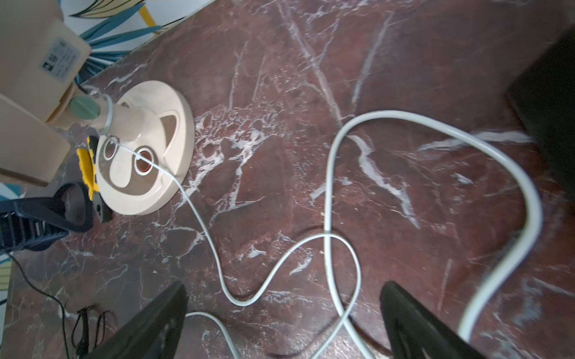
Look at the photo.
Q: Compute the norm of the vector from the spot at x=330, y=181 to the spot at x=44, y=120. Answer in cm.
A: about 32.1 cm
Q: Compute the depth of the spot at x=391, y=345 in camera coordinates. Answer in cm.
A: about 8.7 cm
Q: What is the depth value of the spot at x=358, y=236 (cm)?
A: about 21.9 cm
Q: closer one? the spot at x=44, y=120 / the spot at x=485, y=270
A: the spot at x=485, y=270
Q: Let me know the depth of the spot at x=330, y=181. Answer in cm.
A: about 23.2 cm
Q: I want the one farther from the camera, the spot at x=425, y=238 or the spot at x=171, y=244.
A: the spot at x=171, y=244
